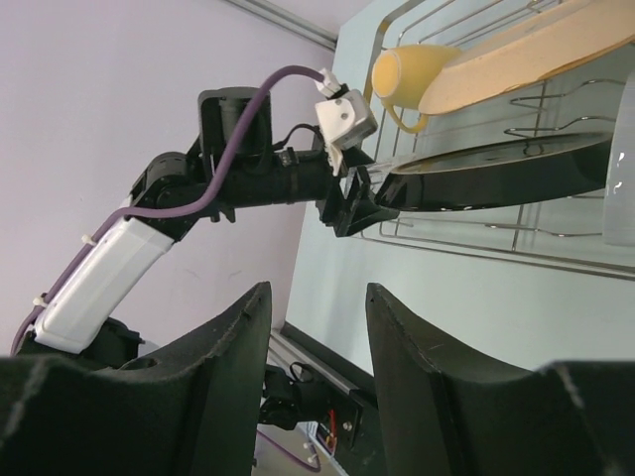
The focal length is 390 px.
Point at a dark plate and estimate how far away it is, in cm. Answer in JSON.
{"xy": [496, 178], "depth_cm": 24.6}
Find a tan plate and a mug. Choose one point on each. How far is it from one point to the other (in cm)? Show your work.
Tan plate: pixel (536, 50), depth ≈ 25.6 cm
Mug: pixel (407, 69), depth ≈ 44.9 cm
Offset in the image plane ≈ 8.4 cm
Depth offset = 44.9 - 25.6 = 19.3 cm
Straight-line distance = √(offset in the image plane² + depth offset²) = √(8.4² + 19.3²) = 21.0 cm
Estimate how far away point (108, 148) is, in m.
0.772
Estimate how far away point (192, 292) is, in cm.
86.7
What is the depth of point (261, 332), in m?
0.119
